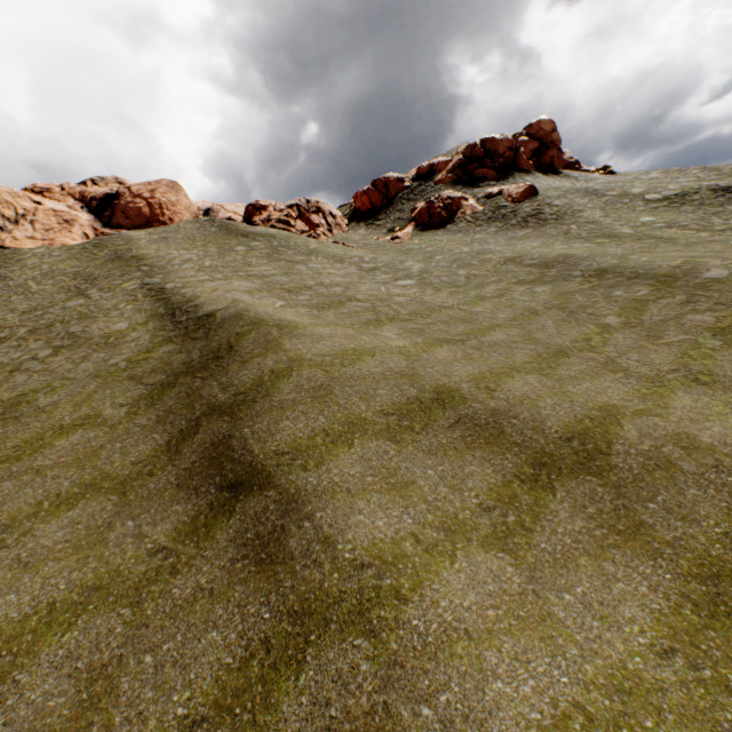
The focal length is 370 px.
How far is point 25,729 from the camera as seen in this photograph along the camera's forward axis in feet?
17.2

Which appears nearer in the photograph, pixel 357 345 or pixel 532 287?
pixel 357 345

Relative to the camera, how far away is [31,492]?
30.2ft

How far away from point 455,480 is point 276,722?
5.17 meters

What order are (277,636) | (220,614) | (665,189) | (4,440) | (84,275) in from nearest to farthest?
1. (277,636)
2. (220,614)
3. (4,440)
4. (84,275)
5. (665,189)

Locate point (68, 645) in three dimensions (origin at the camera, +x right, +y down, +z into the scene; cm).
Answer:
(-498, 467, 612)

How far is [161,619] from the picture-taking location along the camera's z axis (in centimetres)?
623

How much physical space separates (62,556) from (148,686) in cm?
383

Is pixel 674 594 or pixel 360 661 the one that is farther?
pixel 674 594

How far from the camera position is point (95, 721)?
5.23m

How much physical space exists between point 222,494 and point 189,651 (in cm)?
290

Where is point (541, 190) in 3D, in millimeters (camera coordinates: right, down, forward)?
(17524, -17524, 36531)

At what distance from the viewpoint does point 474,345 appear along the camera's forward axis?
14.3m

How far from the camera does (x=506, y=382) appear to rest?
11422 mm

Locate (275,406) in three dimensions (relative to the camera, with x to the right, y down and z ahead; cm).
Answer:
(-251, 112, 1011)

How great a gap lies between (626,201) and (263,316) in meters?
34.3

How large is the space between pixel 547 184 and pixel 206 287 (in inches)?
1568

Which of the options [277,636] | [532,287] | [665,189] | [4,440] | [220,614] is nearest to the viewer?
[277,636]

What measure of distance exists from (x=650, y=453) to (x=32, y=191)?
7299 cm

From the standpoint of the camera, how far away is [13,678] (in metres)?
5.80

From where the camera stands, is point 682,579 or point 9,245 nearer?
point 682,579

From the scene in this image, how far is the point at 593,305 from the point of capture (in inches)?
664

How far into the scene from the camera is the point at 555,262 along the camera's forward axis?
2270 cm
